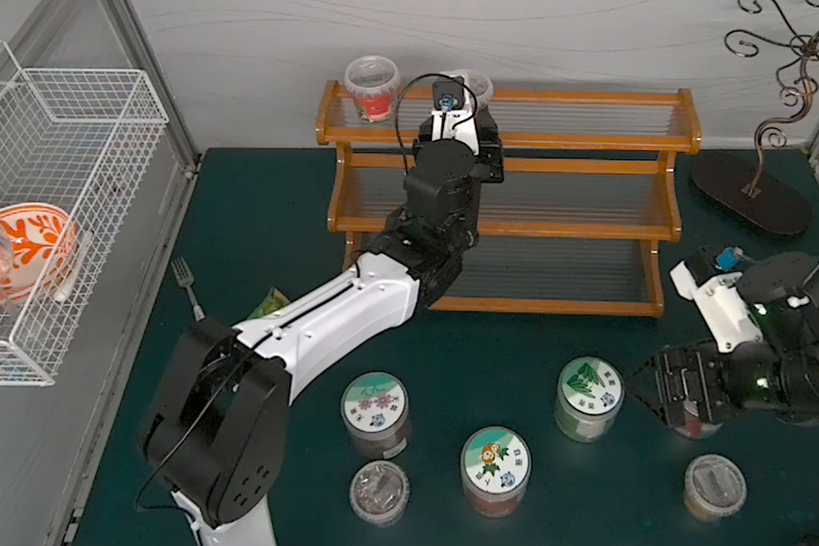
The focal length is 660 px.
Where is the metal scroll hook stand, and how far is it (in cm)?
(797, 80), 86.2 cm
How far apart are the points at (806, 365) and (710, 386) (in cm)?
8.3
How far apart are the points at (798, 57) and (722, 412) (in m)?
0.580
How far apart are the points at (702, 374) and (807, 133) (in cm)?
88.8
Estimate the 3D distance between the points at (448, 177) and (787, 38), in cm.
60.6
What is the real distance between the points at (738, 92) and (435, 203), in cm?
78.2
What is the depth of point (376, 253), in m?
0.645
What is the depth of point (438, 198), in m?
0.622
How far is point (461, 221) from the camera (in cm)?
67.1
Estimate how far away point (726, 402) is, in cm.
56.3
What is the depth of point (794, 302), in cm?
46.5
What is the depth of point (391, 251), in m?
0.656
